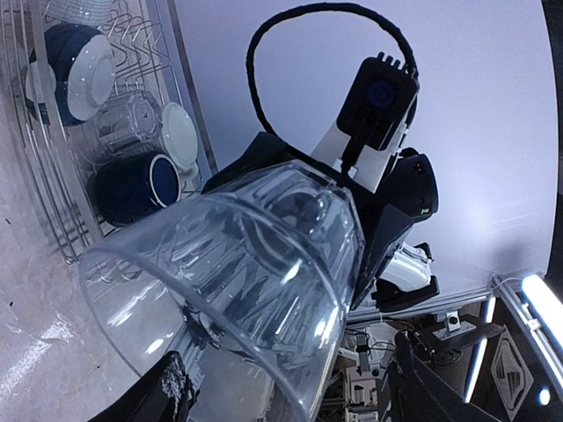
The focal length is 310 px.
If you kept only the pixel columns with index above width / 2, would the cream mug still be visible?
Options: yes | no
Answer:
no
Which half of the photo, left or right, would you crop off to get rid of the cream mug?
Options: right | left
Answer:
left
